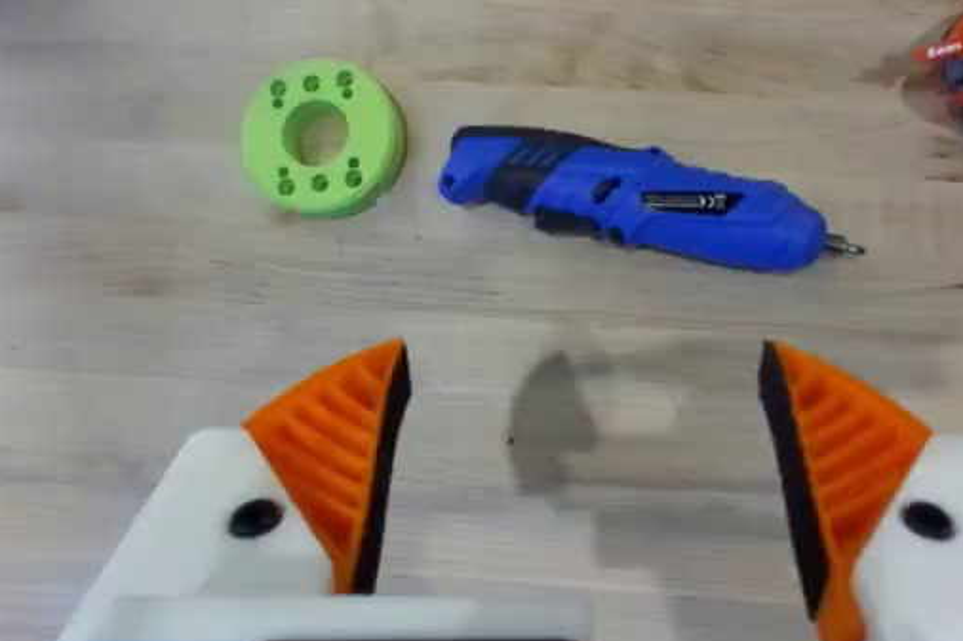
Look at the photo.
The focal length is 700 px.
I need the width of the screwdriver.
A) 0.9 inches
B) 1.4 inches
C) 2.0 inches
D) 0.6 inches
C)
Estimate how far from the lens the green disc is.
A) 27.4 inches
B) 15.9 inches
B)
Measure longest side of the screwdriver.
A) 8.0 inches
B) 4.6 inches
A)
